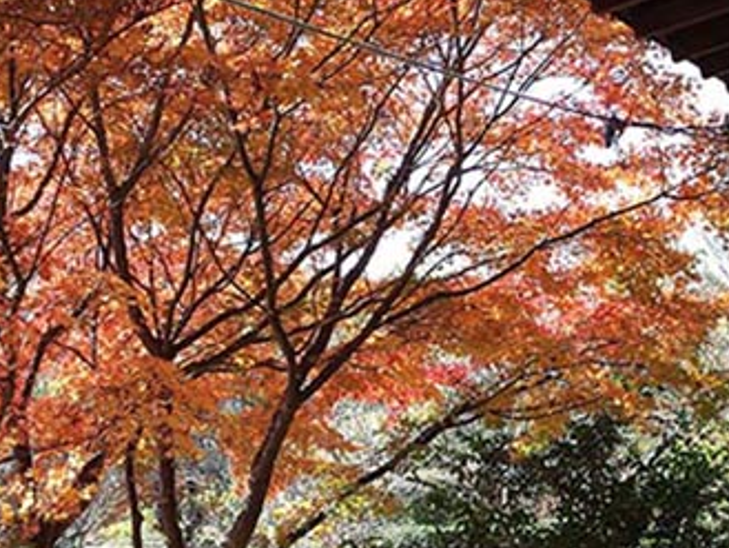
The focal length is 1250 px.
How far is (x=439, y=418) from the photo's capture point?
265 inches

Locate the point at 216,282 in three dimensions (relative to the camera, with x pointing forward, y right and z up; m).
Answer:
(6.34, -0.72, -0.05)

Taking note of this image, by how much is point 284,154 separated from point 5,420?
177 centimetres

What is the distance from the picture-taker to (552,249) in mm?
6210

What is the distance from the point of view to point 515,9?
19.1 feet

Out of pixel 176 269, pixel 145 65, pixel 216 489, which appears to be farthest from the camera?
pixel 216 489

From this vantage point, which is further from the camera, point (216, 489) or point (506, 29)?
point (216, 489)

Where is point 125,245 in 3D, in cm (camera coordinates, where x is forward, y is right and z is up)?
(630, -114, 13)

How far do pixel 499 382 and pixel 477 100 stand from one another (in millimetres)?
1493

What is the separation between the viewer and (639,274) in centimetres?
611

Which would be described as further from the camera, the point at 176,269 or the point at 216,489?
the point at 216,489

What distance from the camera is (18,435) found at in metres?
5.77

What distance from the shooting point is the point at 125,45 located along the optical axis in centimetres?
522

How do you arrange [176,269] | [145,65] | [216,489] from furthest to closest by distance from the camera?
[216,489] > [176,269] > [145,65]

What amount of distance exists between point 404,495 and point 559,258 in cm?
201

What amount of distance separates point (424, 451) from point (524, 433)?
606 mm

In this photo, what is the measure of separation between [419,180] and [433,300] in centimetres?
61

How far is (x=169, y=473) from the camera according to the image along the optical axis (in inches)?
262

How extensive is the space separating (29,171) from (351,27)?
5.73 ft

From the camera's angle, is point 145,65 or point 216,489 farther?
point 216,489

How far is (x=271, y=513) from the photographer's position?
8897mm

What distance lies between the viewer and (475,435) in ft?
21.2

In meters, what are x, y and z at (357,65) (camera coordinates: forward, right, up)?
(5.68, -0.02, 0.91)
